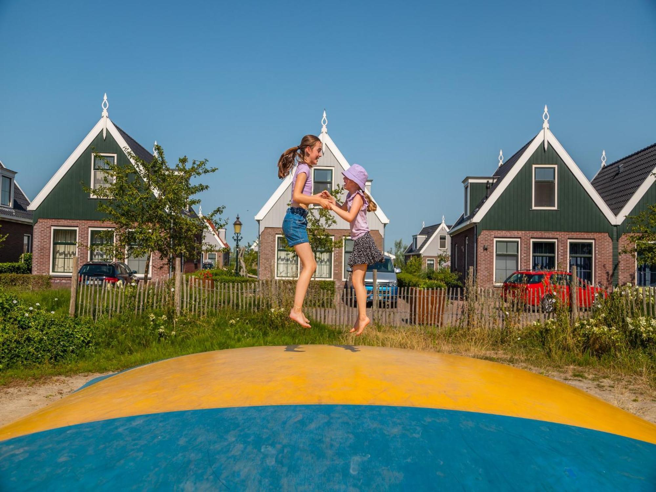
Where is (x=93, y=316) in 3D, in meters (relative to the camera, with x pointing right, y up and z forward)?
(-5.91, -1.78, 12.18)

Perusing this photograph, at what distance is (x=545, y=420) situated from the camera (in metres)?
1.89

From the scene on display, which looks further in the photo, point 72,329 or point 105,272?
point 105,272

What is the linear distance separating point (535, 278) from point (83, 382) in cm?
1665

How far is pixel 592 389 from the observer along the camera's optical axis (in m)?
7.89

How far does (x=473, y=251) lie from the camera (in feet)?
85.0

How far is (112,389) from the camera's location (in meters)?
2.30

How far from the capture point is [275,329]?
38.2 ft

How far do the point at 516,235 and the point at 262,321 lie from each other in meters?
16.9

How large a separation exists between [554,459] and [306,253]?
6.70ft

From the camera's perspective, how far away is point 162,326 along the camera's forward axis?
36.0 feet

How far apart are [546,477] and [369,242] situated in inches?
87.2

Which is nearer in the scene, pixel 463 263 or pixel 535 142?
pixel 535 142

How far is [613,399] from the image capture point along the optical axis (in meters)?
7.13

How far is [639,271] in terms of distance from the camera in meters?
23.5

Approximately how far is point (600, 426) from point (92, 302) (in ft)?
40.5

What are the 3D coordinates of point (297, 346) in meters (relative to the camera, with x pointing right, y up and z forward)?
(-0.21, -0.68, 3.26)

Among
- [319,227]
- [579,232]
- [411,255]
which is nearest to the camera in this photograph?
[319,227]

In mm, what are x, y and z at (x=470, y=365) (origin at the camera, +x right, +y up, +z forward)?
(849, -708, 2867)

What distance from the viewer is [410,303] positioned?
14117 mm

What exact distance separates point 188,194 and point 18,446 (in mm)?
16591

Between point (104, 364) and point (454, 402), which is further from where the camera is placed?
point (104, 364)

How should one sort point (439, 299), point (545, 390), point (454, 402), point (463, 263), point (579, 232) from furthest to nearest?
point (463, 263) → point (579, 232) → point (439, 299) → point (545, 390) → point (454, 402)
